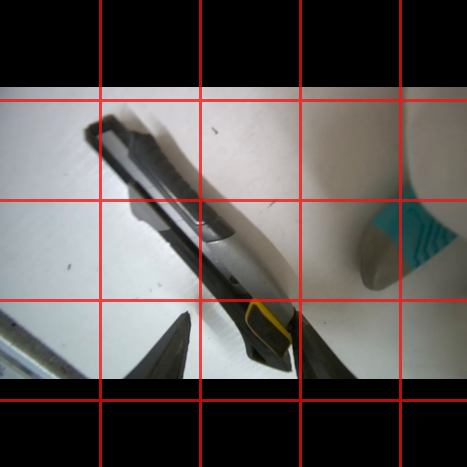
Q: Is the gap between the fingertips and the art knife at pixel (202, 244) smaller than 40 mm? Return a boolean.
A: False
